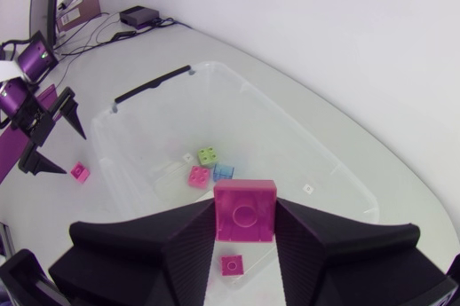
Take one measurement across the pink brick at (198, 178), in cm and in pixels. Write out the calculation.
Real size ≈ 3.6 cm
Opposite edges: (196, 187), (201, 166)
Apparent size = √((201 - 196)² + (187 - 166)²) = 22 px
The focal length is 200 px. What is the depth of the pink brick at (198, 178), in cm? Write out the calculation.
Depth = focal length × real size / apparent size = 200 × 3.6 / 22 = 32.7 cm
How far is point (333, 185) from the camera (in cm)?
19.9
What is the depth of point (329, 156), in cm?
19.3
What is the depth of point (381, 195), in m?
0.377
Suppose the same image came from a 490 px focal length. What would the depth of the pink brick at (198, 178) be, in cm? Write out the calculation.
Depth = focal length × real size / apparent size = 490 × 3.6 / 22 = 80.2 cm
